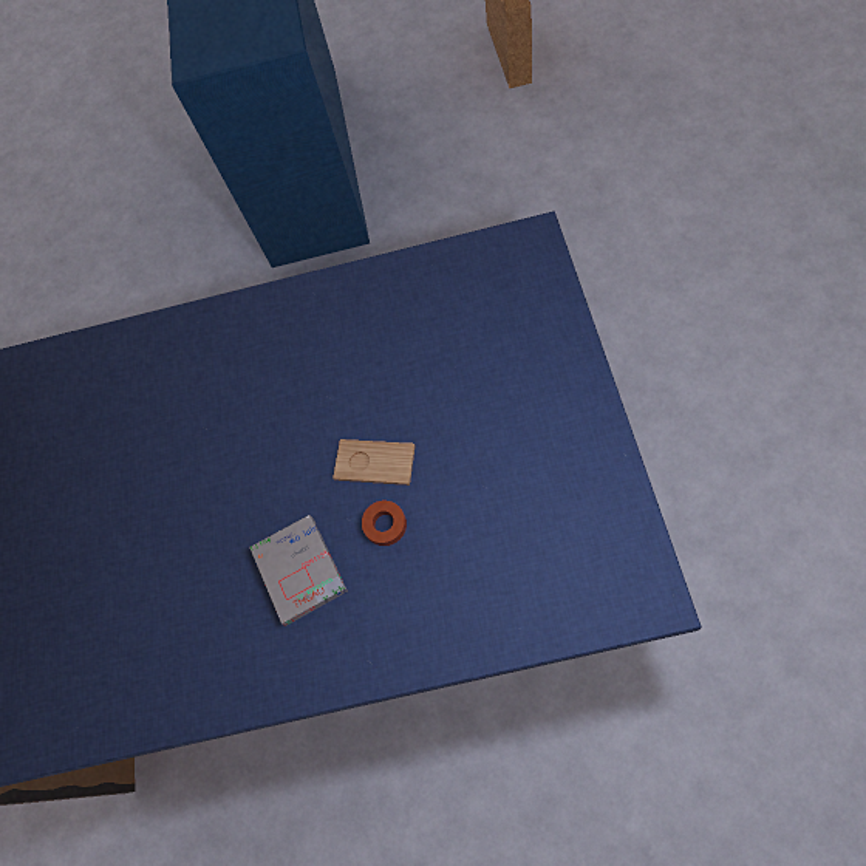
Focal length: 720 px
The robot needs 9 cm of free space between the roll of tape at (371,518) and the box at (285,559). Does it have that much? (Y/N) N
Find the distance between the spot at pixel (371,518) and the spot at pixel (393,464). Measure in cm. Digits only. 9
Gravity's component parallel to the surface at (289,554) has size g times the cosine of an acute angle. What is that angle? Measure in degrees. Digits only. 90
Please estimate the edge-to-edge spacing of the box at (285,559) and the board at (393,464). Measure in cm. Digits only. 7
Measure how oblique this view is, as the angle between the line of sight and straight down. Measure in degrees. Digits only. 25
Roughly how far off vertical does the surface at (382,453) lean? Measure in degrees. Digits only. 90
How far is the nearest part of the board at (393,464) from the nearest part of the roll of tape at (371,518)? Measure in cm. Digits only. 3
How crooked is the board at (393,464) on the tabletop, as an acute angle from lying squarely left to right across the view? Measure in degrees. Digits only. 7
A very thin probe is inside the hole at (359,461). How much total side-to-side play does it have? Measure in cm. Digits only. 3
